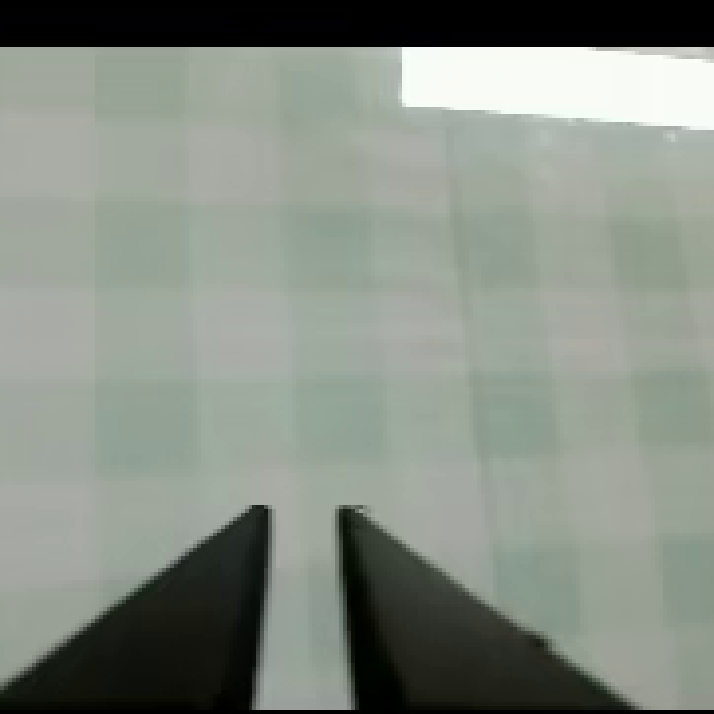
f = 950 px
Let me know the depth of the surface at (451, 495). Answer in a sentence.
I'd estimate 15.1 inches.

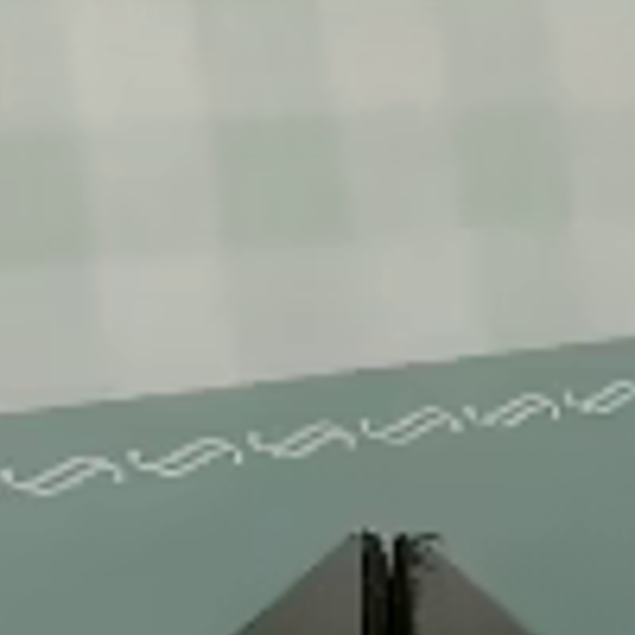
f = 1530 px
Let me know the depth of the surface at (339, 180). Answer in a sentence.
I'd estimate 18.0 inches.

